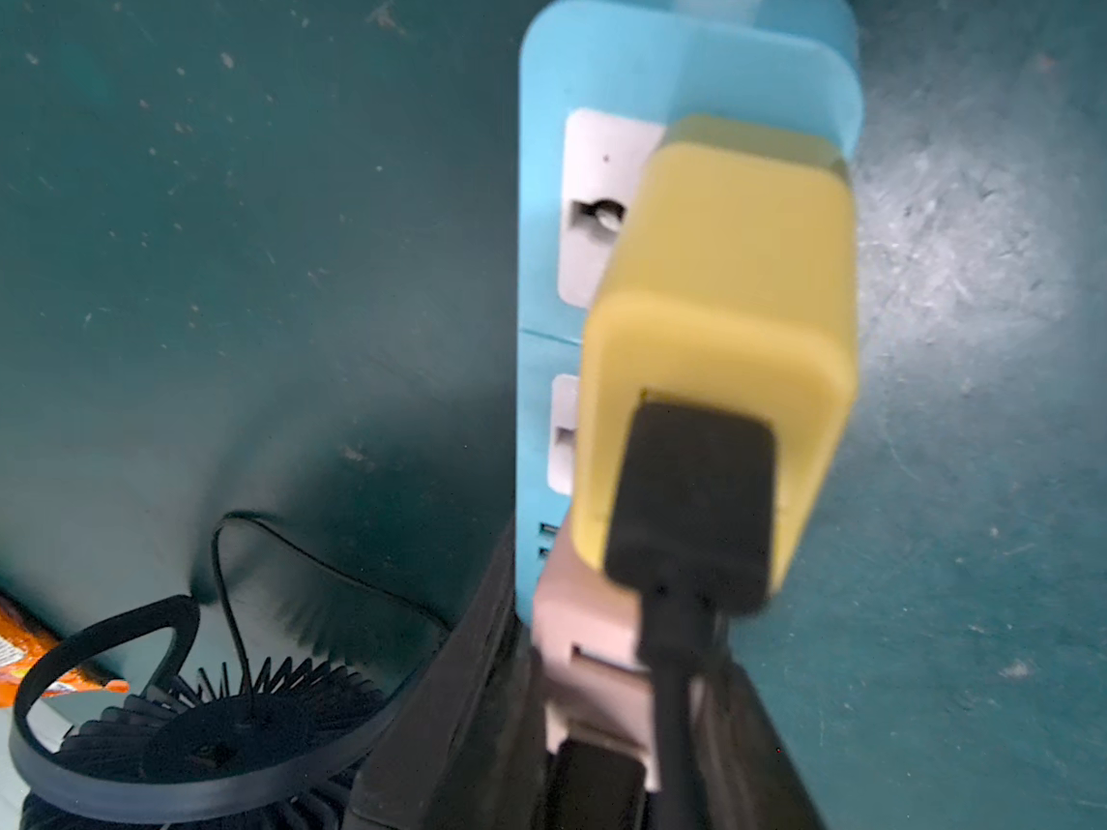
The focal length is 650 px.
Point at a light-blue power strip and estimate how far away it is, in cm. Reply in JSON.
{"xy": [641, 47], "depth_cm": 8.8}
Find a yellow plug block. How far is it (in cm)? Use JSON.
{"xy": [725, 306], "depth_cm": 6.9}
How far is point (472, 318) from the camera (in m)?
0.171
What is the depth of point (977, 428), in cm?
15.2
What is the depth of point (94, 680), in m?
0.396
